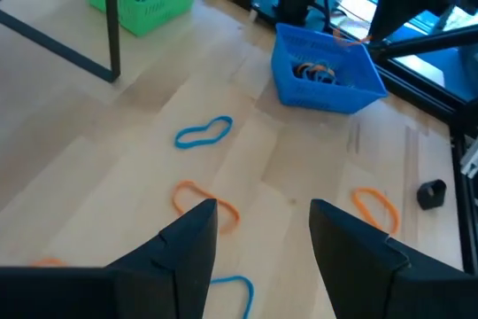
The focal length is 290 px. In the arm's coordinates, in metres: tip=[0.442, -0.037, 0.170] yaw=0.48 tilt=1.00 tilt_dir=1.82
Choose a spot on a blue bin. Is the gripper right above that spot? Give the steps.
Blue bin: pixel (303, 45)
Going straight down, the gripper lands at: (182, 294)
Error right in the image: about 0.136 m
Error up in the image: about 0.348 m
Image right, in the arm's axes = (cos(yaw), sin(yaw)) = (cos(0.48), sin(0.48)) = (0.887, 0.462)
Image up, in the arm's axes = (-sin(yaw), cos(yaw)) = (-0.462, 0.887)
Move = error right * image right + error up * image up = 0.136 * (0.887, 0.462) + 0.348 * (-0.462, 0.887) = (-0.040, 0.372) m
New position = tip + move = (0.442, -0.037) + (-0.040, 0.372) = (0.402, 0.335) m
Length of the move = sqrt((-0.040)^2 + 0.372^2) = 0.374 m
Lined up (within 0.02 m)? 0.374 >= 0.02, so no
